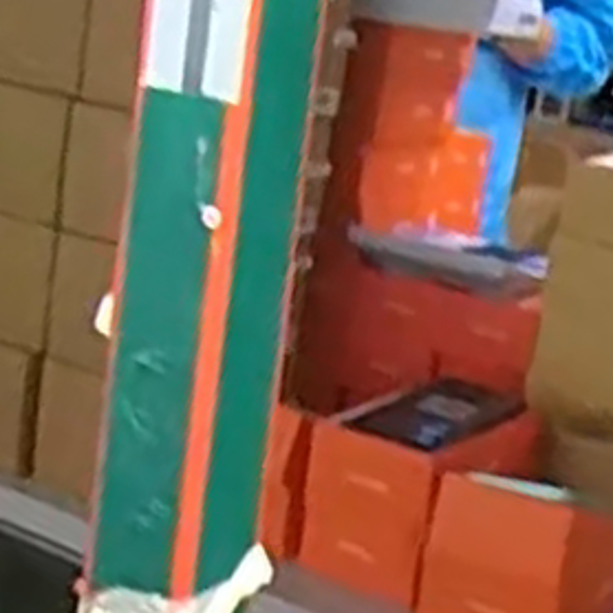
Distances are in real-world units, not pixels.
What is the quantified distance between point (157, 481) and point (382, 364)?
0.873 m

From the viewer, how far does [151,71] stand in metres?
0.508

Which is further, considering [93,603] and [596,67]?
[596,67]

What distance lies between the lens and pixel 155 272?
52.3 centimetres

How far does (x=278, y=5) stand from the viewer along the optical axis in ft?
1.617

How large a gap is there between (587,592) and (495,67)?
0.982 metres

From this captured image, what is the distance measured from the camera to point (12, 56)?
1.259m

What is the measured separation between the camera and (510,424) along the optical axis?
3.983 feet

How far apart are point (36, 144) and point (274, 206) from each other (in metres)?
0.806

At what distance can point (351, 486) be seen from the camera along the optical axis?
1.125 metres

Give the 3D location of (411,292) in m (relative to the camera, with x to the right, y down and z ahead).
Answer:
(0.092, -0.013, 1.382)

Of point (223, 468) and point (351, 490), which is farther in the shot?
point (351, 490)

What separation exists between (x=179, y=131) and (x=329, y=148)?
80.4cm

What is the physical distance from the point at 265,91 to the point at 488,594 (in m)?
0.627

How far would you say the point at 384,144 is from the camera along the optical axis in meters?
1.468

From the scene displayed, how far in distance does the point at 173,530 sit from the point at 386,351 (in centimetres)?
87.4

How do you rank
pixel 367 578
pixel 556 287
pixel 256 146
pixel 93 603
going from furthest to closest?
pixel 556 287, pixel 367 578, pixel 93 603, pixel 256 146

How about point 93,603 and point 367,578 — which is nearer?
point 93,603

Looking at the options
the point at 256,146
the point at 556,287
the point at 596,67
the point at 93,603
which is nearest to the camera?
the point at 256,146

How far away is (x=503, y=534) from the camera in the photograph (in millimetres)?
1053

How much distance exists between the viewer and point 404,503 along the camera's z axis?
109.8cm

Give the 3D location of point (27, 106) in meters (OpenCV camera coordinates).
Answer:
(-0.228, -0.163, 1.277)

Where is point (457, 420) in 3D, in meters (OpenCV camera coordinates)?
(0.112, 0.084, 1.181)
